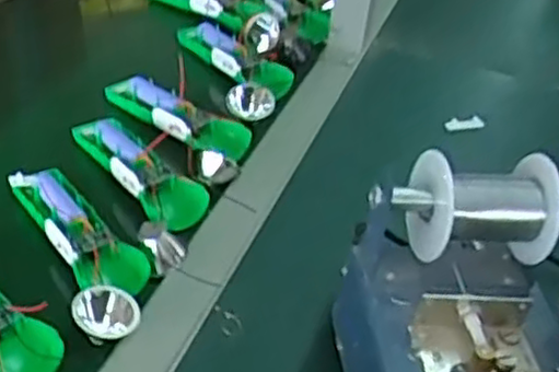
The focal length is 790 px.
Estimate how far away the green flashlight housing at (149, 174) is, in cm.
63.2
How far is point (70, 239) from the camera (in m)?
0.574
